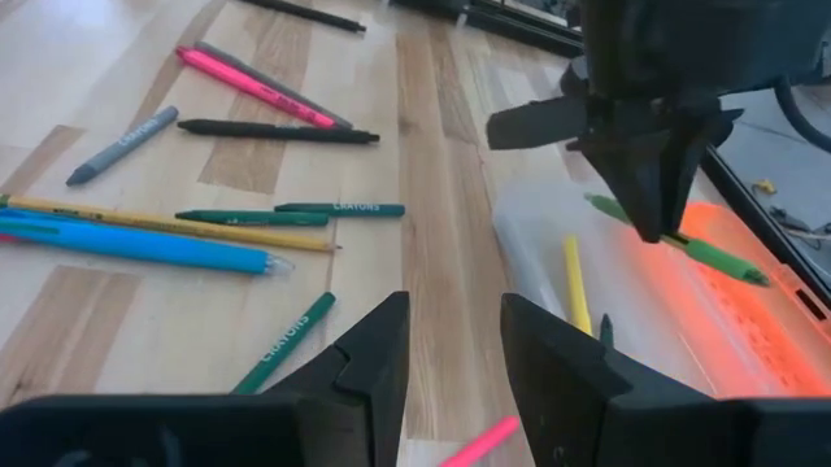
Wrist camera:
- Counting pixel columns from the left edge, does the pink pen @ x=200, y=60 come after the middle column?
- no
- Which vertical edge of the frame is the closest one to the green crayon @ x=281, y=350, left or right?
- left
- Which way, right or left, should the robot turn its wrist to bring the pink pen @ x=200, y=60 to the middle of the picture?
- left
- Would the green crayon need a longer hook than the pink pen @ x=200, y=60 to pull it in to the camera?
- no
- From the wrist camera's view, on which side of the gripper, right or left, could another object sit without sharing the green crayon's side?
- right
